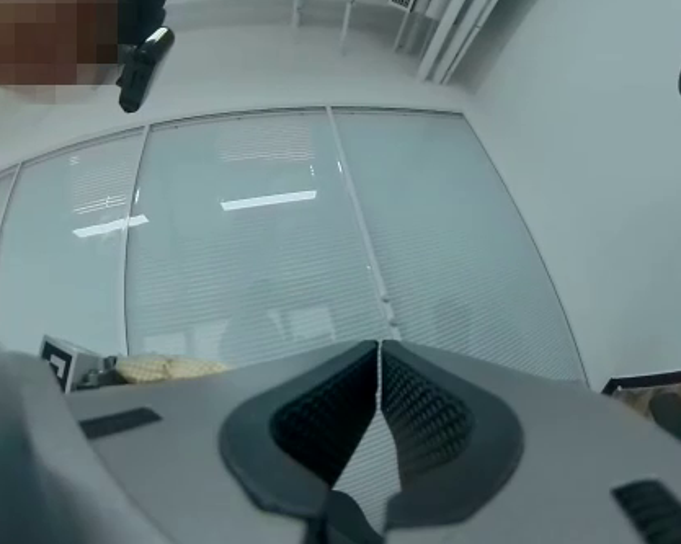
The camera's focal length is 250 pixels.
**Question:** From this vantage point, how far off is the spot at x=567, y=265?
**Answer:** Approximately 113.9 cm.

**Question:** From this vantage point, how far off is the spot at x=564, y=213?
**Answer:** Approximately 109.8 cm.

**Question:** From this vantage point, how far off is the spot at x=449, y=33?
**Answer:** Approximately 119.5 cm.

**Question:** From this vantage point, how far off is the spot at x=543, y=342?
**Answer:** Approximately 109.0 cm.

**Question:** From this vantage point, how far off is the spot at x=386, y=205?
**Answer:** Approximately 121.1 cm.

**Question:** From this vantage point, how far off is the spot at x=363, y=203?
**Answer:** Approximately 119.9 cm.

